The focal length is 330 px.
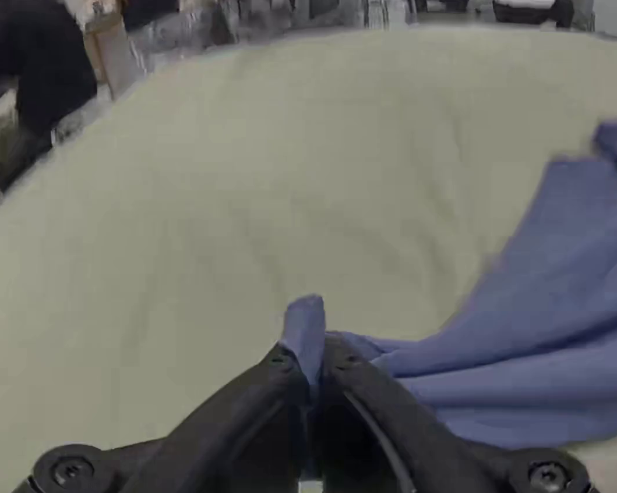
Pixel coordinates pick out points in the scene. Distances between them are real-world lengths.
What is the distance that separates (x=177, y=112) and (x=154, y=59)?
939 mm

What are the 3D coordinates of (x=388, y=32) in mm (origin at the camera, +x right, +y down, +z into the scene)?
(216, -559, 733)

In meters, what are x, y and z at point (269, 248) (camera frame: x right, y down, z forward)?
(-0.035, 0.002, 0.298)

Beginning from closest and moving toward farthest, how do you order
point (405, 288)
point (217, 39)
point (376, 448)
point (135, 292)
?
point (376, 448), point (405, 288), point (135, 292), point (217, 39)

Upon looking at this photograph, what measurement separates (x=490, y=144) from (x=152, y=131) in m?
0.555

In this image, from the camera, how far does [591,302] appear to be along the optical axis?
17.5 centimetres

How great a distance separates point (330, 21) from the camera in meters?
0.980

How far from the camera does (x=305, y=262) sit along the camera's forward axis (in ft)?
0.919

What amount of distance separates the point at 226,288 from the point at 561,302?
0.257 m

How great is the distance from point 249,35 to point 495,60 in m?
0.882

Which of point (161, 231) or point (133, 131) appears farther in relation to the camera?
point (133, 131)

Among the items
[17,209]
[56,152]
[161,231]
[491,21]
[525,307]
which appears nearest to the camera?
[525,307]

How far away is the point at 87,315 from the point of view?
27.4 centimetres

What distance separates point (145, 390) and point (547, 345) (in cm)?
27.7

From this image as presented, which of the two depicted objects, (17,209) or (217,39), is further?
(217,39)

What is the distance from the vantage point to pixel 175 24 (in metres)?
1.111

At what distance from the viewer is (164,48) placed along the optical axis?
116.7 cm

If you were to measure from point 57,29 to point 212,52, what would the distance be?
0.585 m

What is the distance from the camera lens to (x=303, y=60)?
25.79 inches

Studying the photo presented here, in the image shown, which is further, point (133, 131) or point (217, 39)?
point (217, 39)

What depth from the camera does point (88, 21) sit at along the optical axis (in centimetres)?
149.6

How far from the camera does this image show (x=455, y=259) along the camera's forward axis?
25.2 cm

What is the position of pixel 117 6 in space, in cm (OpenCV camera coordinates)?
(-86.9, -104.1, 104.6)
